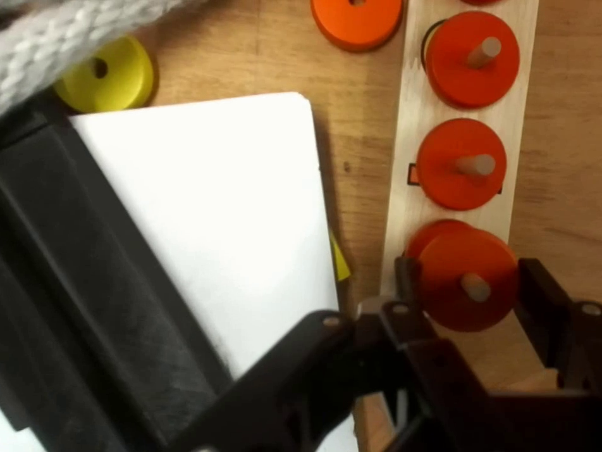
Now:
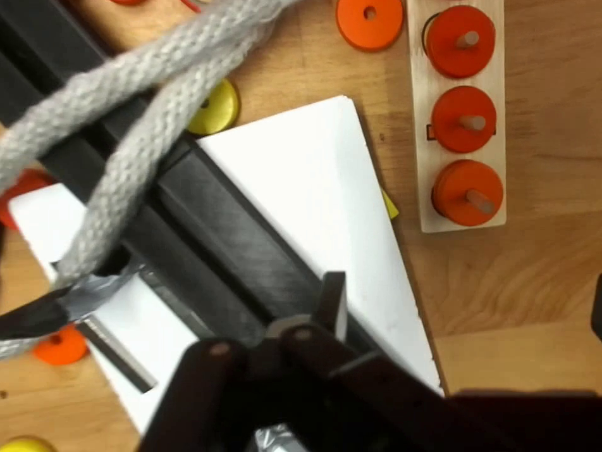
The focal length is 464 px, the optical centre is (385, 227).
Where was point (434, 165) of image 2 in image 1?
[410, 219]
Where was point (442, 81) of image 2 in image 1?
[441, 108]
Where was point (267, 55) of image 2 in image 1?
[208, 28]
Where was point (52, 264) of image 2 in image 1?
out of view
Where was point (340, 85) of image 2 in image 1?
[302, 86]
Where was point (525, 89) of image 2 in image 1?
[547, 140]
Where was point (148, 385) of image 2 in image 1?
out of view
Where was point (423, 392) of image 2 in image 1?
on the gripper
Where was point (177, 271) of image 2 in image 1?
out of view
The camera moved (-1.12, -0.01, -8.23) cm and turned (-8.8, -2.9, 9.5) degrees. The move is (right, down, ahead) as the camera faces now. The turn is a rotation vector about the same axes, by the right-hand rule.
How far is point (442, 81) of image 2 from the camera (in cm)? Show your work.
Match in image 1: (441, 108)
Lens distortion: small
With the camera's turn undone = (441, 108) rotated by (8.8, 2.9, -9.5) degrees = (441, 17)
Parallax in y = 17 - 81 = -64 px
Pixels from centre = 17 - 227 = -210 px
Depth = (focal length * move down - pixels from centre * move ahead) / parallax = (464 * (-0.01) - (-210) * (-8.23)) / (-64) = (-4.64 - 1728.3) / (-64) = -1732.94 / (-64) = 27.1 cm
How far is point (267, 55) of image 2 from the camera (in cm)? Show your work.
Match in image 1: (208, 28)
Lens distortion: small
With the camera's turn undone = (208, 28) rotated by (8.8, 2.9, -9.5) degrees = (184, -24)
Parallax in x = 184 - 267 = -83 px
Pixels from centre = 184 - 385 = -201 px
Depth = (focal length * move right - pixels from centre * move ahead) / parallax = (464 * (-1.12) - (-201) * (-8.23)) / (-83) = (-519.68 - 1654.23) / (-83) = -2173.91 / (-83) = 26.2 cm
